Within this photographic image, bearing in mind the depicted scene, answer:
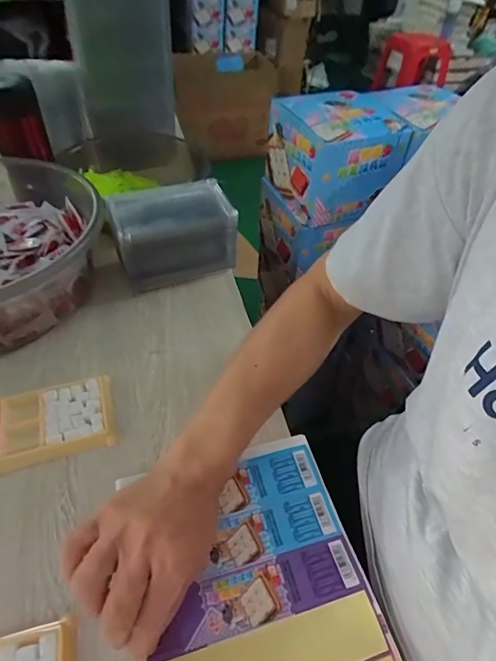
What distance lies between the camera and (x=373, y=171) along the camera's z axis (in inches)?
24.77

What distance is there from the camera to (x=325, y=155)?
1.909ft

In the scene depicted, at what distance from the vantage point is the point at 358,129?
0.601 meters

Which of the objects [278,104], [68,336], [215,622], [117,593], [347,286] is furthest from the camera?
[278,104]

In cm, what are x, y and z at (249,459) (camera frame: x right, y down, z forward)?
(0.1, 11.7, 38.2)

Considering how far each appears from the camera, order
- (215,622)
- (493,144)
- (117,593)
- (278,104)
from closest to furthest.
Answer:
1. (493,144)
2. (117,593)
3. (215,622)
4. (278,104)

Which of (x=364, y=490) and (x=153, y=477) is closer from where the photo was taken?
(x=153, y=477)

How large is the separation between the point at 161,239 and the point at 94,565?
13.66 inches

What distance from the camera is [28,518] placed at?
352 millimetres

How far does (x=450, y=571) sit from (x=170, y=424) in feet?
0.836

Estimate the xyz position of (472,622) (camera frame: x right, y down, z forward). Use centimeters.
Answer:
(14.1, 18.3, 26.4)

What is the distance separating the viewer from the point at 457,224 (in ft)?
0.842

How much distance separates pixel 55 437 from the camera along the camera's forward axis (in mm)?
383

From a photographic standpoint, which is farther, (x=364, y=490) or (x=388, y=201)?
(x=364, y=490)

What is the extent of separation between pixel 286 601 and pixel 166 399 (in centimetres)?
20.9

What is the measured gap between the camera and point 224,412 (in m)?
0.348

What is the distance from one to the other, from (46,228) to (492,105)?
49.4cm

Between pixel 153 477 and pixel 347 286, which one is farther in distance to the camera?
pixel 347 286

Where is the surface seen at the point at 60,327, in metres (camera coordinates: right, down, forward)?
(-0.214, -0.003, 0.483)

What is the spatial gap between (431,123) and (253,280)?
0.580 m

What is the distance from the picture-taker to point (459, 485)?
0.773 ft

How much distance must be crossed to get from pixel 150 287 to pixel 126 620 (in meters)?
0.365

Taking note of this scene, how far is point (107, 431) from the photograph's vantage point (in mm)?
388
